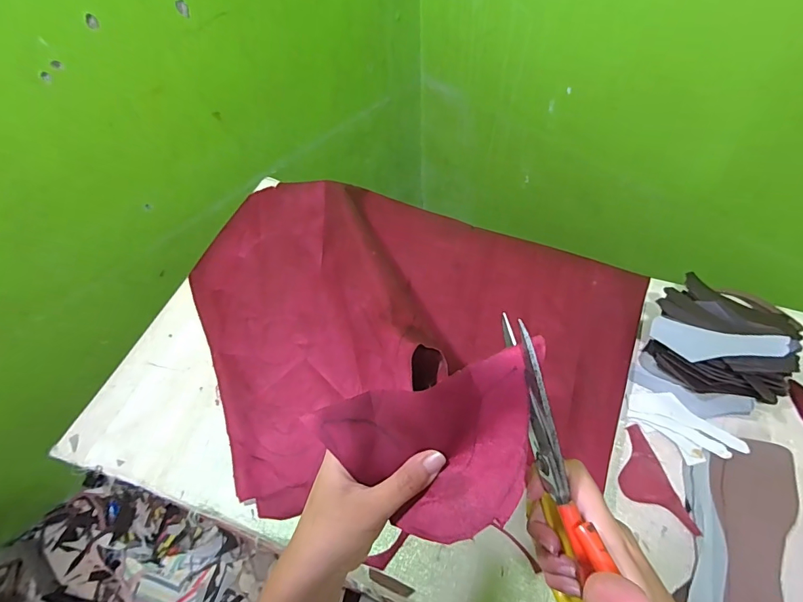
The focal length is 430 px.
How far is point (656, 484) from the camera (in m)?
0.576
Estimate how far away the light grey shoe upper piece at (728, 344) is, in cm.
58.6
